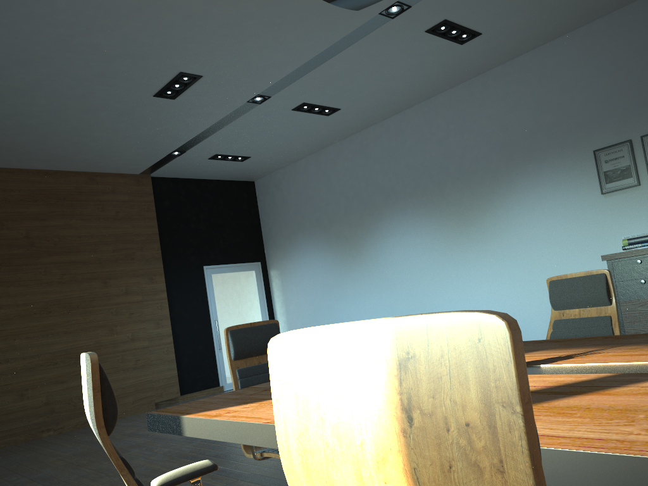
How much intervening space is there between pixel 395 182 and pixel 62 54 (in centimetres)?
464

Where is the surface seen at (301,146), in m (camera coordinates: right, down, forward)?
(-0.36, -1.94, 8.86)

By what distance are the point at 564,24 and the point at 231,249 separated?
6302 millimetres

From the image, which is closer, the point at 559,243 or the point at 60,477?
the point at 60,477

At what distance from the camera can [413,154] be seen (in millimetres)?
7834

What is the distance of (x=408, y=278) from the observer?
8.05 m

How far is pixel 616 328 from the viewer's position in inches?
120

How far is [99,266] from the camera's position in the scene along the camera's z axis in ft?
27.4

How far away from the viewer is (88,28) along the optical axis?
182 inches

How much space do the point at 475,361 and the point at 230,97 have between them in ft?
21.1

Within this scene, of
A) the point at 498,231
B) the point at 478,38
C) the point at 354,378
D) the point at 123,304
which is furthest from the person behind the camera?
the point at 123,304

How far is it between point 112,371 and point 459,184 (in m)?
5.61

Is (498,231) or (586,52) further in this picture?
(498,231)

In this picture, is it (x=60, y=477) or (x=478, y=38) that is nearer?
(x=60, y=477)

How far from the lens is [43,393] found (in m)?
7.60

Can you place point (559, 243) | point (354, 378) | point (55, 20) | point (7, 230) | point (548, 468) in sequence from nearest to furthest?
point (354, 378) < point (548, 468) < point (55, 20) < point (559, 243) < point (7, 230)

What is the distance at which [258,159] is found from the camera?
920 cm

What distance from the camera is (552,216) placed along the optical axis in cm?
643

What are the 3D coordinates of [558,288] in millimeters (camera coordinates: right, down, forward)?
(1401, 116, 3350)

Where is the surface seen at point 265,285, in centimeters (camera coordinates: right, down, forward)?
(-109, 30, 1045)

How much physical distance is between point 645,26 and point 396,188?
3533 millimetres

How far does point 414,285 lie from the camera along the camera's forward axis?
314 inches

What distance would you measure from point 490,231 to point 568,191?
107 cm
